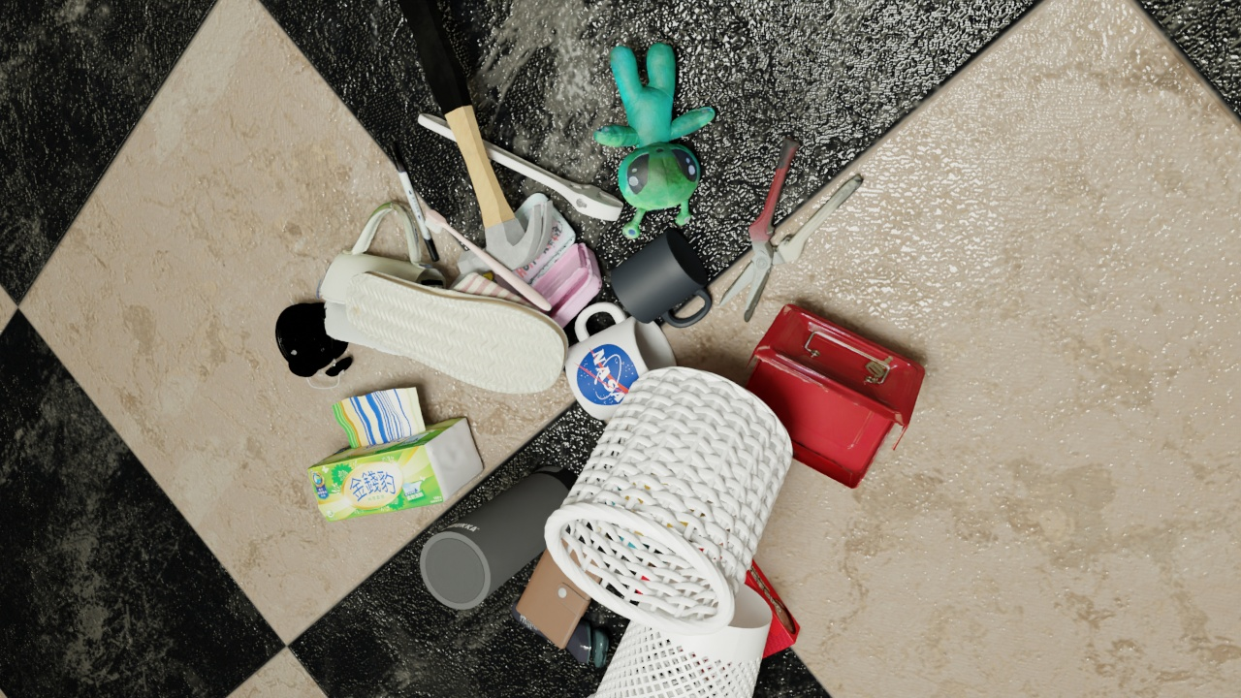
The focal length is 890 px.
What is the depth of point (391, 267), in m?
1.030
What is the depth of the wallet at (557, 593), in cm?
110.1
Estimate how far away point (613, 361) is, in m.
0.935
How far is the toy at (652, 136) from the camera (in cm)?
92.0
